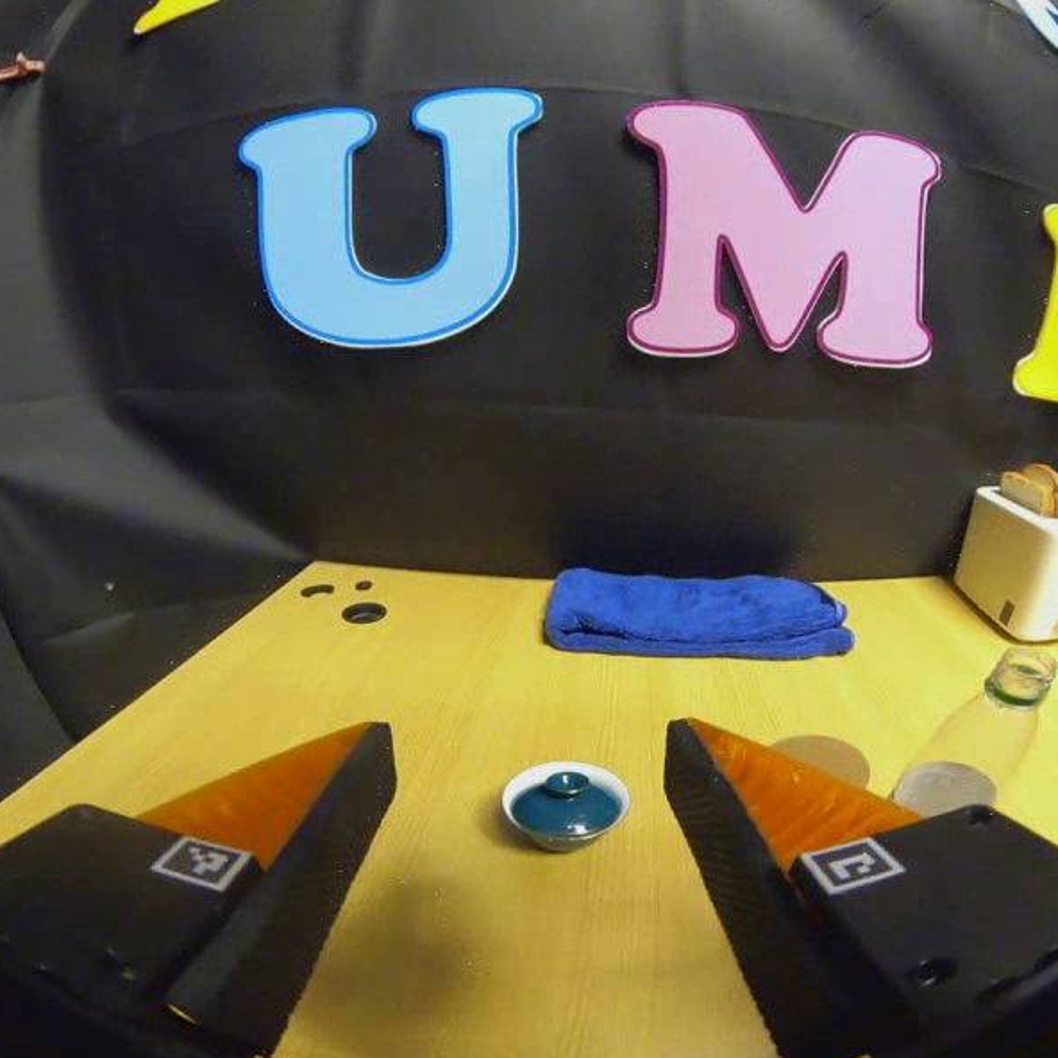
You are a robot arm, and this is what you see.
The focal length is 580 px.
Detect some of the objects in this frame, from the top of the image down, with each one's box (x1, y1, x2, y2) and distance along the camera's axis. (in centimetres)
1. blue letter U: [239, 88, 542, 347]; 57.6 cm
2. pink letter M: [627, 100, 940, 366]; 50.6 cm
3. blue towel: [545, 568, 854, 658]; 64.7 cm
4. blue lidded bowl: [502, 761, 631, 852]; 30.6 cm

